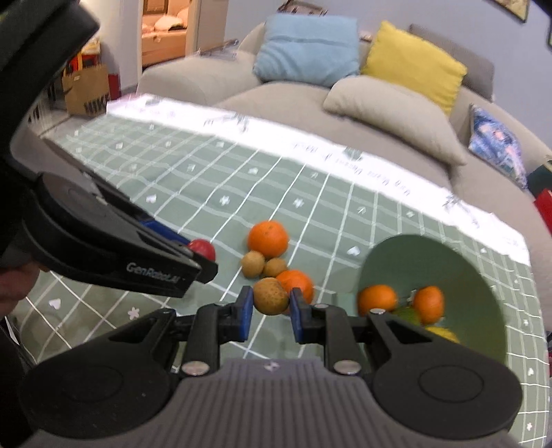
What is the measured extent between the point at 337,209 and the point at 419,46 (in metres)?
1.000

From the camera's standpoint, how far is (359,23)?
3.100 ft

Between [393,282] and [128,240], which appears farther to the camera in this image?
[393,282]

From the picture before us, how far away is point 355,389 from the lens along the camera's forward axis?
0.154 ft

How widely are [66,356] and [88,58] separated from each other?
2.568m

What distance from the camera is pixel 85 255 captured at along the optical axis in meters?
0.063

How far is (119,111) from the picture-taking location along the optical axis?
1.873ft

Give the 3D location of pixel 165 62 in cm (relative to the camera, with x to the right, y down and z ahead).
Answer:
(-149.8, -237.2, 279.7)

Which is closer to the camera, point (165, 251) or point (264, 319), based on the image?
point (165, 251)

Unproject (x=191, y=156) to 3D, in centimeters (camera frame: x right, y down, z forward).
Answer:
(-14.4, -13.6, 43.4)

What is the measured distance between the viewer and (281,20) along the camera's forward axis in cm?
88.7

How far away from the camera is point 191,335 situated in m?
0.074

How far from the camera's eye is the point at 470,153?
744mm

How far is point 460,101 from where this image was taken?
83.5cm

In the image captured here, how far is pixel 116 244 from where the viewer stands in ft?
0.235

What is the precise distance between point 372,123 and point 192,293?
0.652 meters

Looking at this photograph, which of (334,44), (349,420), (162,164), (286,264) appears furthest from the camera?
(334,44)

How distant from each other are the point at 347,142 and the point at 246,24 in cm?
120.7

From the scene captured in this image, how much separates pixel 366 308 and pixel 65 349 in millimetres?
311

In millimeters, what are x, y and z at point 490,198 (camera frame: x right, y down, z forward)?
(632, -100, 551)

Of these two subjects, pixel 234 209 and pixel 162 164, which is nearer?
pixel 234 209

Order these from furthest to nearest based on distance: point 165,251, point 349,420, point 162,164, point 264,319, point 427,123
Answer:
point 427,123, point 162,164, point 264,319, point 165,251, point 349,420

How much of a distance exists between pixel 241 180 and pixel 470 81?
4.070 ft
